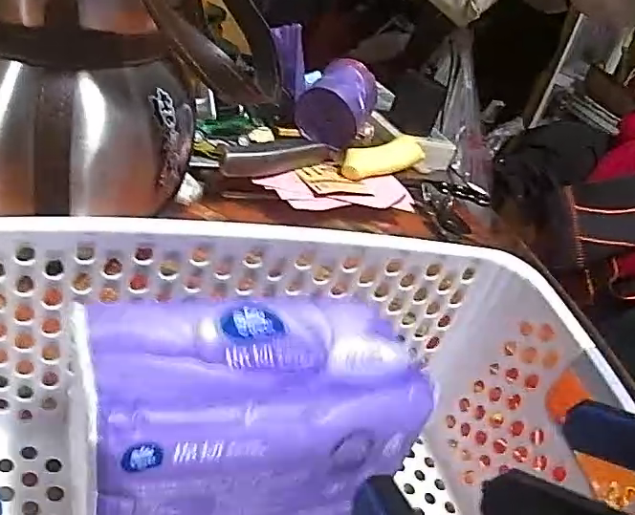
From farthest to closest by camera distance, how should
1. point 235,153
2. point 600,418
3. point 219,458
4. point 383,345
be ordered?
point 235,153, point 383,345, point 600,418, point 219,458

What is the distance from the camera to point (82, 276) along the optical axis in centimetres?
21.5

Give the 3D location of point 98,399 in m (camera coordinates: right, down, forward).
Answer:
(-0.064, 0.042, 0.162)

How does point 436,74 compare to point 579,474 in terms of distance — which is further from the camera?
point 436,74

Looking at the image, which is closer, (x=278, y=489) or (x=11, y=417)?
(x=278, y=489)

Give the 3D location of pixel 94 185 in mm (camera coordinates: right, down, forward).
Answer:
(-116, -40, 294)

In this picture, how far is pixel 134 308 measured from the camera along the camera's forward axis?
198 mm

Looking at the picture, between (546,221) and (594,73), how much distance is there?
1503 millimetres

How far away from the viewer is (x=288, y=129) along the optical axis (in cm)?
56.0

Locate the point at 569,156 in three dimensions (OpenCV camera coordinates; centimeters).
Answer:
(39.9, -16.2, 85.2)

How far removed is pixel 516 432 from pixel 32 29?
1.053 feet

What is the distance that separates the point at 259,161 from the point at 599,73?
1963mm

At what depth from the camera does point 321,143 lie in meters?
0.545

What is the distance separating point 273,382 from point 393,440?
49 millimetres

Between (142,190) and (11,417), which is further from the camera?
(142,190)

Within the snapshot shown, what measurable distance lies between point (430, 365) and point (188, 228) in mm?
168

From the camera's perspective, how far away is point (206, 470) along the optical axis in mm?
166

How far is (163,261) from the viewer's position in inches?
8.92

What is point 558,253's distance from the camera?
0.790 m

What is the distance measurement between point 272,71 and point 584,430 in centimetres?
23.5

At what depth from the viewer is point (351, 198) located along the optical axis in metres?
0.515

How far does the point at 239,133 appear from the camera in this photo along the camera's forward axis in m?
0.501

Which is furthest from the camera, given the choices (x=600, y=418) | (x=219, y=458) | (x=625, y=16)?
(x=625, y=16)
